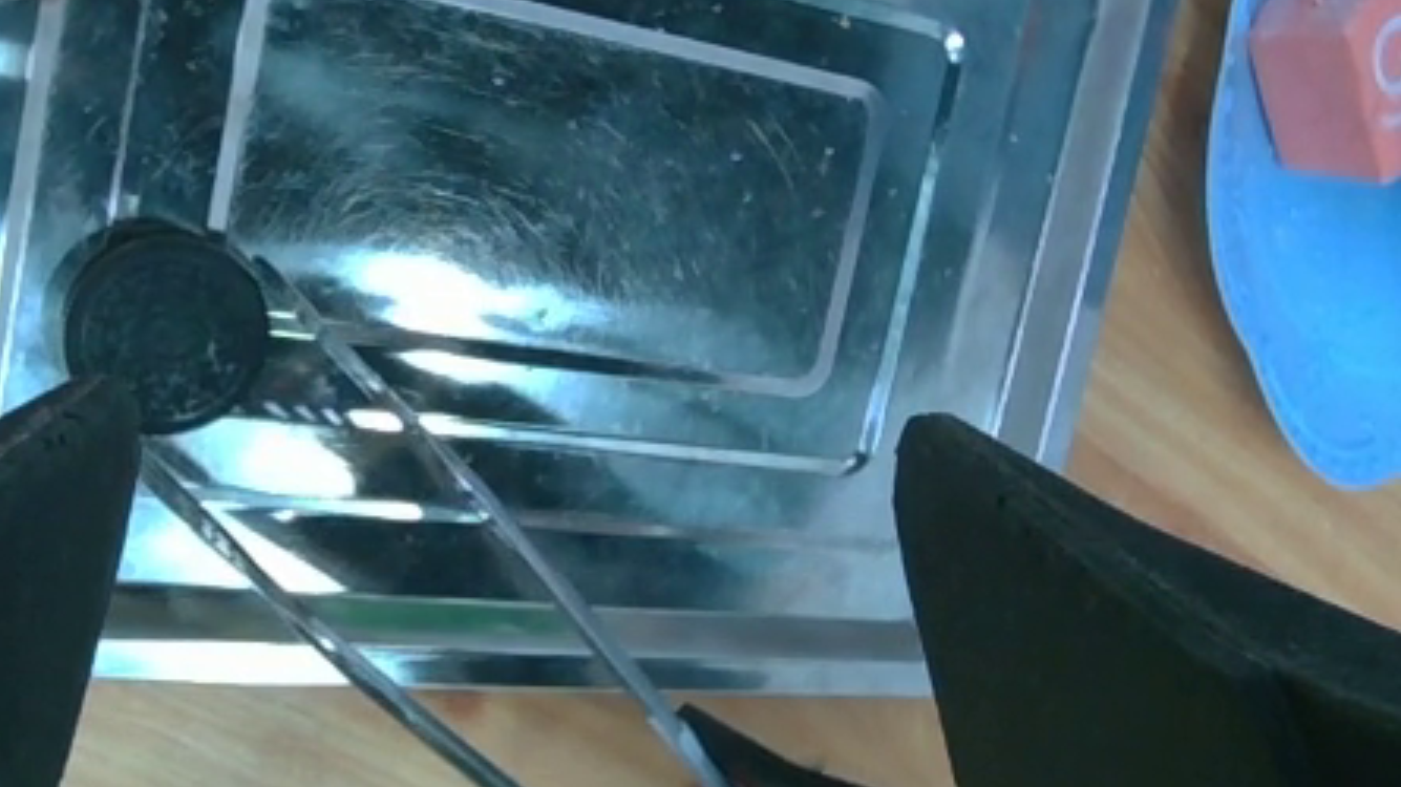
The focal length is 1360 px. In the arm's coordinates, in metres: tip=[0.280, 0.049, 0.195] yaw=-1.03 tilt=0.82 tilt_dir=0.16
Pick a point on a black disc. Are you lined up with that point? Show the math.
Black disc: at (165, 325)
Going straight down, the gripper lands at: (234, 247)
Offset right in the image ≈ -0.016 m
Offset up in the image ≈ -0.016 m
Image right, in the arm's axes = (cos(yaw), sin(yaw)) = (cos(-1.03), sin(-1.03)) = (0.515, -0.857)
Image up, in the arm's axes = (-sin(yaw), cos(yaw)) = (0.857, 0.515)
Move = offset right · image right + offset up · image up = -0.016 · (0.515, -0.857) + (-0.016) · (0.857, 0.515) = (-0.022, 0.005) m
New position = tip + move = (0.280, 0.049) + (-0.022, 0.005) = (0.258, 0.054) m
Distance to move = √((-0.022)² + 0.005²) = 0.023 m
Lined up (within 0.02 m)? 0.023 ≥ 0.02, so no
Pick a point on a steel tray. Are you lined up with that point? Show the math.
Steel tray: at (618, 17)
Going straight down, the gripper lands at: (234, 247)
Offset right in the image ≈ 0.098 m
Offset up in the image ≈ 0.057 m
Image right, in the arm's axes = (cos(yaw), sin(yaw)) = (cos(-1.03), sin(-1.03)) = (0.515, -0.857)
Image up, in the arm's axes = (-sin(yaw), cos(yaw)) = (0.857, 0.515)
Move = offset right · image right + offset up · image up = 0.098 · (0.515, -0.857) + 0.057 · (0.857, 0.515) = (0.099, -0.055) m
New position = tip + move = (0.280, 0.049) + (0.099, -0.055) = (0.379, -0.006) m
Distance to move = √(0.099² + (-0.055)²) = 0.113 m
Lined up (within 0.02 m)? 0.113 ≥ 0.02, so no
